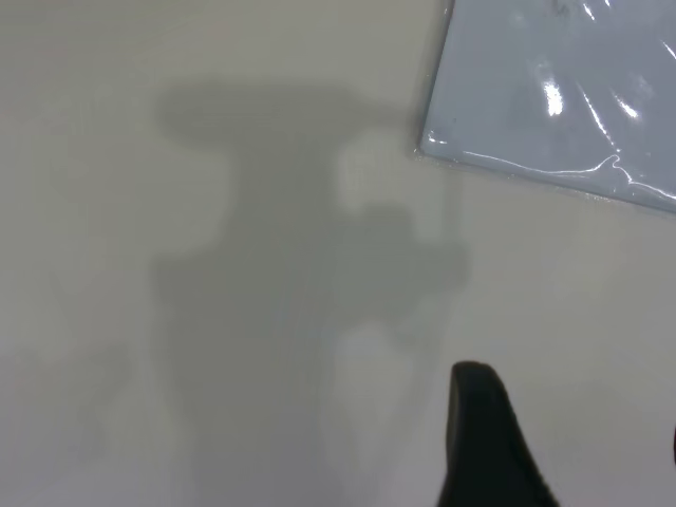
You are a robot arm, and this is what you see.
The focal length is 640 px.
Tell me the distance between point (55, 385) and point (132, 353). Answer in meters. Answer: Around 0.038 m.
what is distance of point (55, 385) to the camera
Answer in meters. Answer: Its depth is about 0.306 m.
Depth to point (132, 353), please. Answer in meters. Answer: Looks like 0.308 m.
